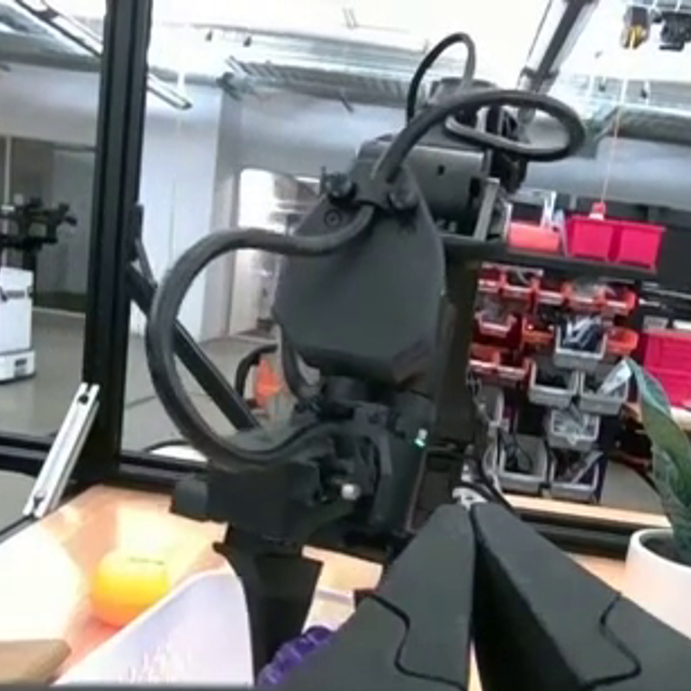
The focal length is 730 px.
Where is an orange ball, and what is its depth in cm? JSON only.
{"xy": [129, 581], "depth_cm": 49.0}
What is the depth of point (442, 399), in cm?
71.4
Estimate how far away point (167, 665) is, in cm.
37.2
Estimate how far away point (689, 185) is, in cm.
472.5
